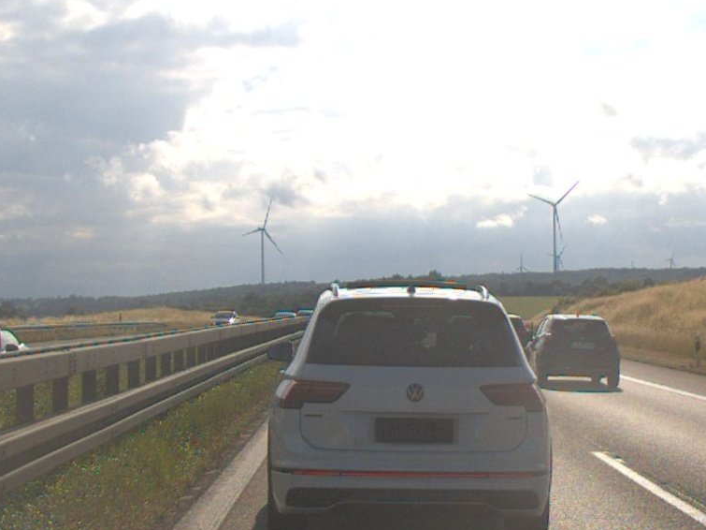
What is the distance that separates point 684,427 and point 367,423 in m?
12.1

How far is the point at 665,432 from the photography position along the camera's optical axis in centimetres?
1963

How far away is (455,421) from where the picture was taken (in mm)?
8939

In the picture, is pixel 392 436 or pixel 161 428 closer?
pixel 392 436

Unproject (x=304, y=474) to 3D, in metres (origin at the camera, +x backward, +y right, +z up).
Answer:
(-8.93, -0.28, -1.18)

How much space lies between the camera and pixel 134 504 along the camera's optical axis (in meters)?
10.5

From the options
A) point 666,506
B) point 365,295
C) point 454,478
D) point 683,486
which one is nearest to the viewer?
point 454,478

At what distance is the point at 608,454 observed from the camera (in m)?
16.1

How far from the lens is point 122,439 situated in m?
13.3

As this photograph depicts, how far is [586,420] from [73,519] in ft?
42.9

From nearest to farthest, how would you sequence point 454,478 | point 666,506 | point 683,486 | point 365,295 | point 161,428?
point 454,478
point 365,295
point 666,506
point 683,486
point 161,428

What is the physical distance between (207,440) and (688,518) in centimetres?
638

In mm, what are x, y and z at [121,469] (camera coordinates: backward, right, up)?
(-10923, -1671, -1403)

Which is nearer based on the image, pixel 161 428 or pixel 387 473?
pixel 387 473

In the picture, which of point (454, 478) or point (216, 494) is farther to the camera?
point (216, 494)

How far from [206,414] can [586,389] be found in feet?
48.1

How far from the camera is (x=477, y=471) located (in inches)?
345

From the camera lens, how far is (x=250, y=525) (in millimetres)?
10752

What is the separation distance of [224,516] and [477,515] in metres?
3.01

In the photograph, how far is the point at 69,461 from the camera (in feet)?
34.5

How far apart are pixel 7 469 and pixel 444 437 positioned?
8.45ft

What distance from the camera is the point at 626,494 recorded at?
12.6 m

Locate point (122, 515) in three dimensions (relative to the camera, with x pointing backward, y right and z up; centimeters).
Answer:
(-1021, -155, -161)
